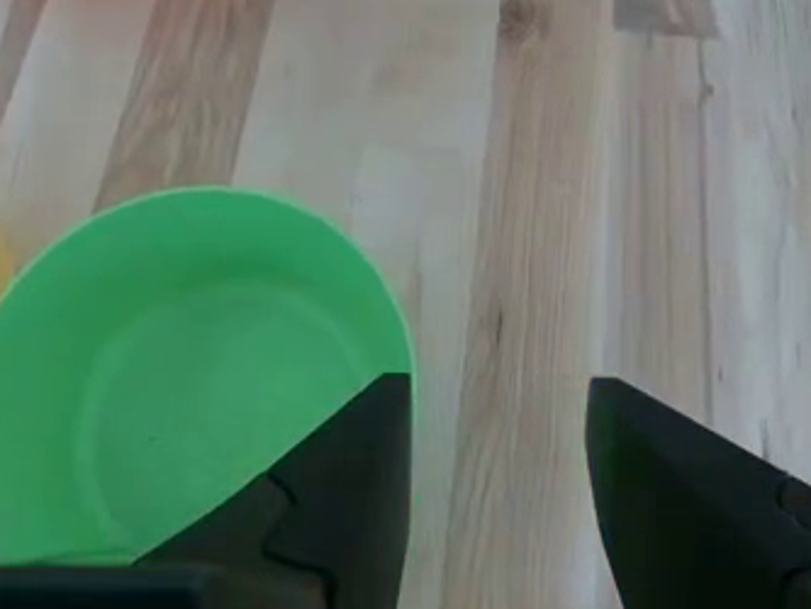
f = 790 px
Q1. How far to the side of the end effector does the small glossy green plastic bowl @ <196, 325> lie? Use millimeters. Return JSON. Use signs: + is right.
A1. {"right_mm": -87}

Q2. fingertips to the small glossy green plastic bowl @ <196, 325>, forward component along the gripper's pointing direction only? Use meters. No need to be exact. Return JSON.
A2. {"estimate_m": 0.14}

